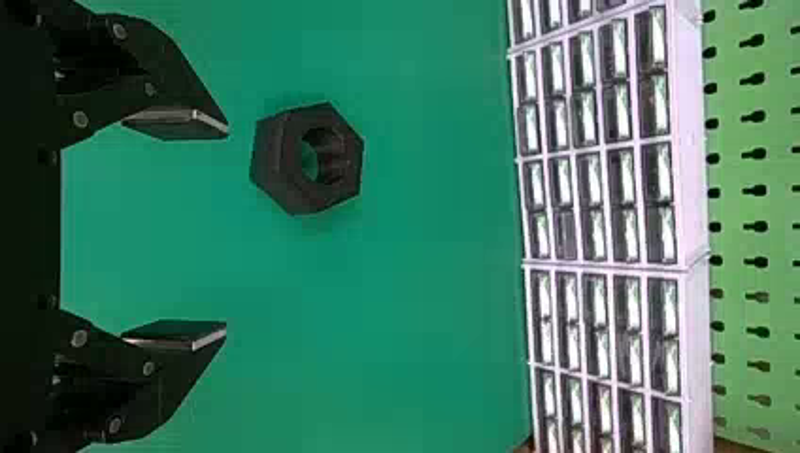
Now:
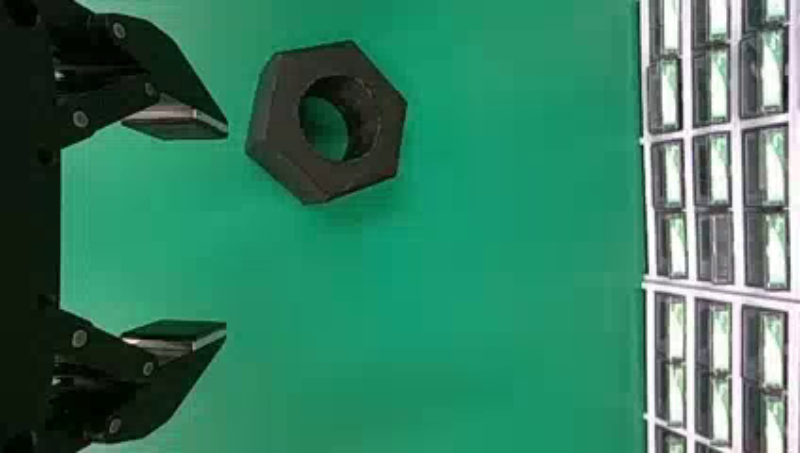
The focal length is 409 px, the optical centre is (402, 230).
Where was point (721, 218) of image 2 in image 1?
[568, 214]
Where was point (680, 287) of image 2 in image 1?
[546, 265]
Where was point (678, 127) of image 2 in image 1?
[538, 151]
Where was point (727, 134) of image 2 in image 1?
[567, 158]
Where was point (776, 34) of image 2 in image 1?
[589, 95]
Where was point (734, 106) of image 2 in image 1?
[571, 139]
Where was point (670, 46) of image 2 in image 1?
[531, 94]
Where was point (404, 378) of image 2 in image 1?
[362, 339]
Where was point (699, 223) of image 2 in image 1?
[555, 219]
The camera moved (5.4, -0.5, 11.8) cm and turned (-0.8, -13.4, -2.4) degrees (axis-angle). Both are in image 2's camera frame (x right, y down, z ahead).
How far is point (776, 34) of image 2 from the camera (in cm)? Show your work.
Match in image 1: (589, 95)
Lens distortion: small
With the camera's turn undone = (589, 95) rotated by (0.8, 13.4, 2.4) degrees = (730, 78)
Disparity in x = 730 - 776 = -46 px
Pixels from centre = 730 - 402 = 328 px
Depth = (focal length * move right - pixels from centre * move ahead) / disparity = (409 * 5.4 - 328 * 11.8) / (-46) = (2208.6 - 3870.4) / (-46) = -1661.8 / (-46) = 36.1 cm
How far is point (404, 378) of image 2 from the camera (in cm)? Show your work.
Match in image 1: (362, 339)
Lens distortion: small
With the camera's turn undone = (362, 339) rotated by (0.8, 13.4, 2.4) degrees = (454, 333)
Disparity in x = 454 - 404 = 50 px
Pixels from centre = 454 - 402 = 52 px
Depth = (focal length * move right - pixels from centre * move ahead) / disparity = (409 * 5.4 - 52 * 11.8) / 50 = (2208.6 - 613.6) / 50 = 1595 / 50 = 31.9 cm
